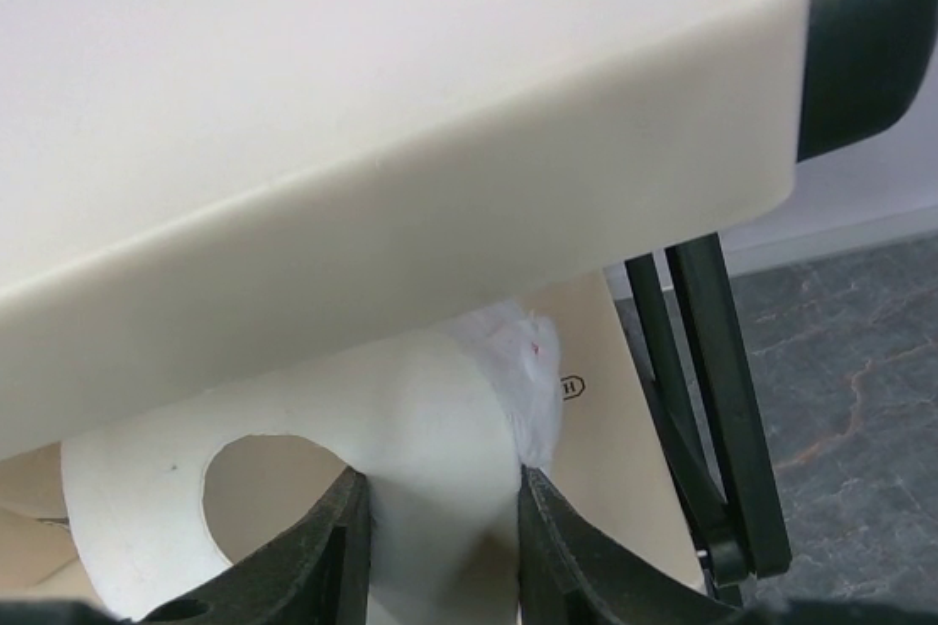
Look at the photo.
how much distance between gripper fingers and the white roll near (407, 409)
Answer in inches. Estimated at 1.0 in.
